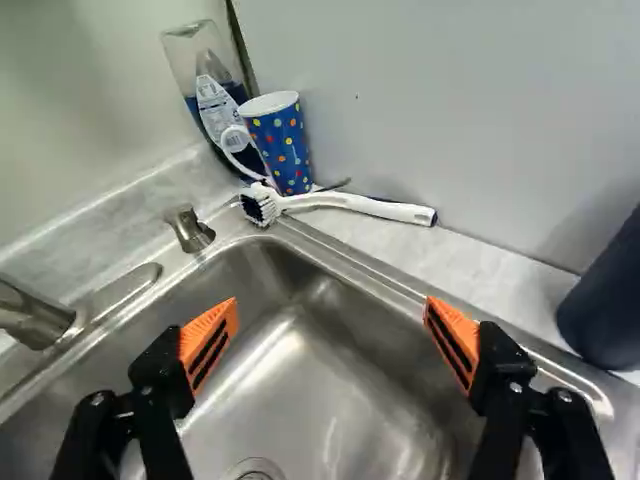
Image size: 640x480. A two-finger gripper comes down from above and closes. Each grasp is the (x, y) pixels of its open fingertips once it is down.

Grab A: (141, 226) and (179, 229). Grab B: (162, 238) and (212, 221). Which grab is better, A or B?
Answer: B

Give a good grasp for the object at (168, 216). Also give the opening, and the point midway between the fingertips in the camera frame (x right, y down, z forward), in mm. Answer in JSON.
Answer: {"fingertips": [[169, 239], [208, 216]], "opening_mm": 62, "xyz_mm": [-207, -32, 354]}

